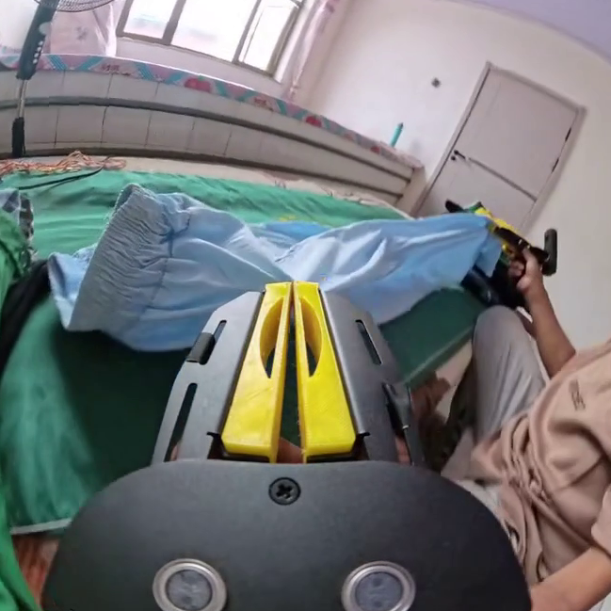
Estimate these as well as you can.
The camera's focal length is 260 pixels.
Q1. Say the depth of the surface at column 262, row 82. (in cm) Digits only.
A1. 403.2

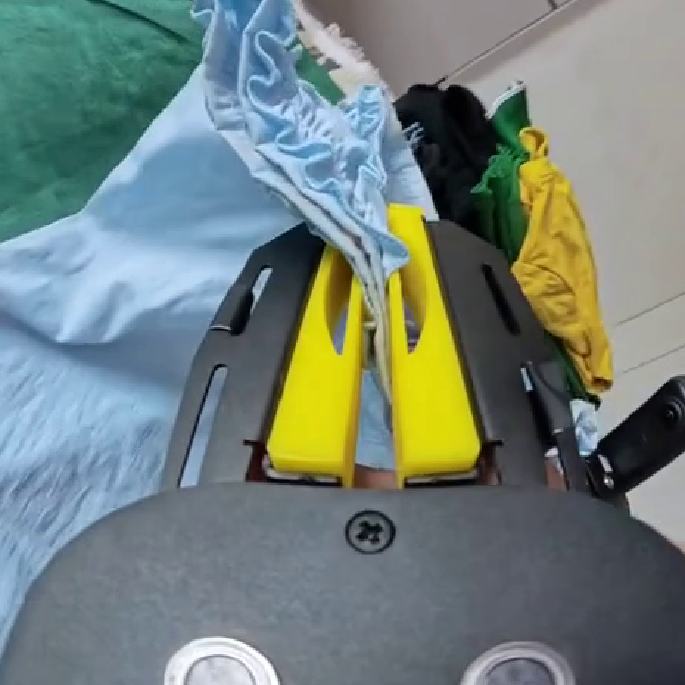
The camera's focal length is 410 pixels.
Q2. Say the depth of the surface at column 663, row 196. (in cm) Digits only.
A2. 279.5

